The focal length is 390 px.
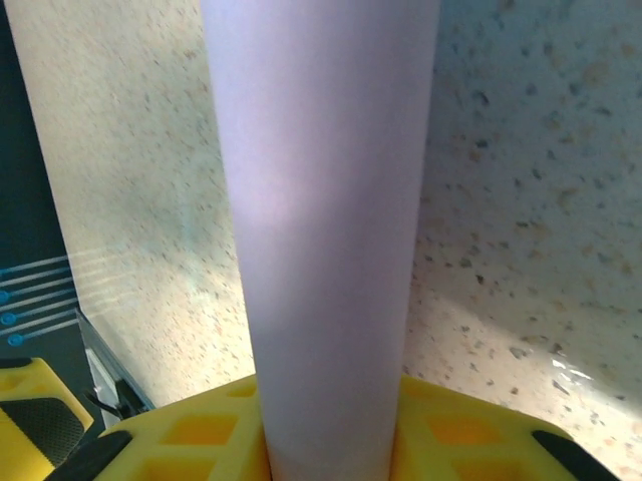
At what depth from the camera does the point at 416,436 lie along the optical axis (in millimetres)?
61

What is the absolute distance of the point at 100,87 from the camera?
29.0cm

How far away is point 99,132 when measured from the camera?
0.32 m

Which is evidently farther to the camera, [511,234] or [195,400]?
[511,234]

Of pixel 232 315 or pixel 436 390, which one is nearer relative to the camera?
pixel 436 390

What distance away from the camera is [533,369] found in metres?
0.10

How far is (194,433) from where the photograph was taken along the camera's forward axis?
0.07 metres

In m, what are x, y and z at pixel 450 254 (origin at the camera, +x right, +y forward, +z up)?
(0.036, 0.110, -0.003)

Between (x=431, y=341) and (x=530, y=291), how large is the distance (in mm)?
36

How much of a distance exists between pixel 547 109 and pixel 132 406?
1.633ft

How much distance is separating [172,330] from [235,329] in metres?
0.11

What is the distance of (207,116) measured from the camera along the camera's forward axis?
18.8 centimetres

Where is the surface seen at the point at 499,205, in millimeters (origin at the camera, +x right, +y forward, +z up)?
(44, 97, 10)

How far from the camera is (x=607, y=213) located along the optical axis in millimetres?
81

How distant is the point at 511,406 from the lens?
10.7 cm

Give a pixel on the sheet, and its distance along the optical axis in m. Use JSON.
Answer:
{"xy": [321, 200], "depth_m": 0.042}

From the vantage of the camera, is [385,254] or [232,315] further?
[232,315]

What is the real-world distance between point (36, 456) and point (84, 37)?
0.947ft
